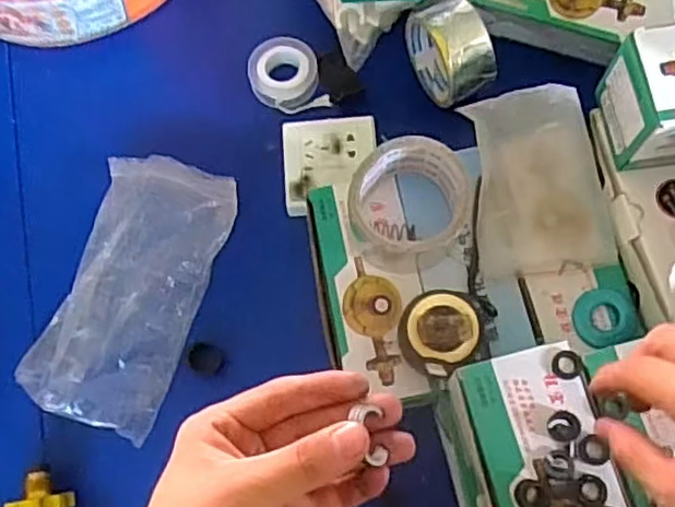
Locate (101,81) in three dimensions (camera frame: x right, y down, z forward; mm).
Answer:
(-242, -176, 722)

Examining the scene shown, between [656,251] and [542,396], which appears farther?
[656,251]

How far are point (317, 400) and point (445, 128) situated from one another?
0.412 meters

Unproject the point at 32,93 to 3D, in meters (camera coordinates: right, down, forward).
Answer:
(-0.311, -0.163, 0.719)

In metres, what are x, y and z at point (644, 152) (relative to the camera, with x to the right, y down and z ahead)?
(0.218, -0.071, 0.499)

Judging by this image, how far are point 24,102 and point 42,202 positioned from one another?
0.119 meters

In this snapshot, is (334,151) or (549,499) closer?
(549,499)

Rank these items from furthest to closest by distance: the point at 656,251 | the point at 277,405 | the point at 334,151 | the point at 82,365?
the point at 334,151 > the point at 82,365 > the point at 656,251 > the point at 277,405

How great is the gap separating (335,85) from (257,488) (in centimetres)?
47.3

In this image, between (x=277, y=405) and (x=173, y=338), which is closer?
(x=277, y=405)

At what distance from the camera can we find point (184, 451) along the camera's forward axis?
32.9 cm

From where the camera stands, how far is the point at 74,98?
0.715m

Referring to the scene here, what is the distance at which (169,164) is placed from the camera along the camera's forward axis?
2.021 feet

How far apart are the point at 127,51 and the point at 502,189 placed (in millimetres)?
419

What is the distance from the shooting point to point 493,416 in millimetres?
438

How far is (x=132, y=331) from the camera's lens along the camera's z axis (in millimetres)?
593

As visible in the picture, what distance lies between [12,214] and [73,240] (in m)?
0.069

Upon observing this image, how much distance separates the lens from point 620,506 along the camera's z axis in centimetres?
41.4

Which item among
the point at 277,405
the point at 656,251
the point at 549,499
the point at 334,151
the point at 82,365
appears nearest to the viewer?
the point at 277,405

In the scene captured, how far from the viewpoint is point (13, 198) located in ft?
2.225

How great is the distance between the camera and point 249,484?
298mm

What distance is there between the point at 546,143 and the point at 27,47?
52.8 cm

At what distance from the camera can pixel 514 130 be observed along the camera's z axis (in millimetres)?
548
